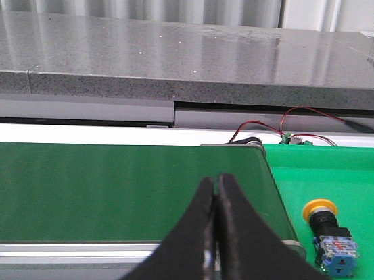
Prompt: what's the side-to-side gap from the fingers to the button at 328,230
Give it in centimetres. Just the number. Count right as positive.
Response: 11.1

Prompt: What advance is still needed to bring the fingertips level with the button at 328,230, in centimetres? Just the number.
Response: 17.7

